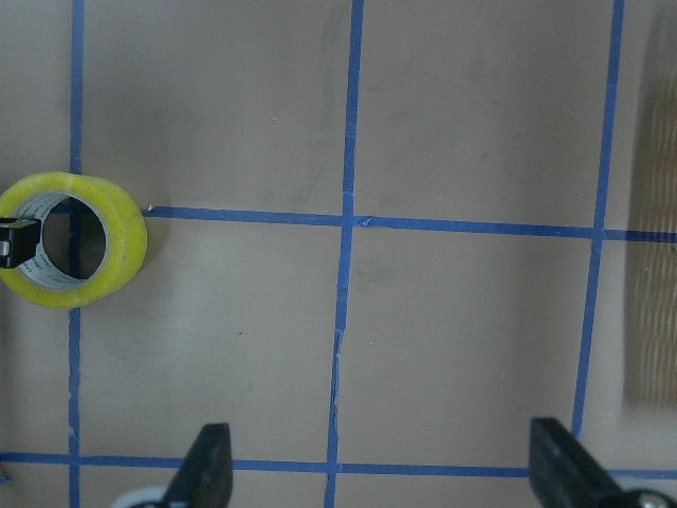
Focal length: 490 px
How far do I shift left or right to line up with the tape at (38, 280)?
Estimate: 26.3 centimetres to the left.
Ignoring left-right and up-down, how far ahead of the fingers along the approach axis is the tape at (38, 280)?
It's 24.7 centimetres.
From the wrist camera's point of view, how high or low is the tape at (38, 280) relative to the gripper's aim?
It's 1.3 centimetres up.
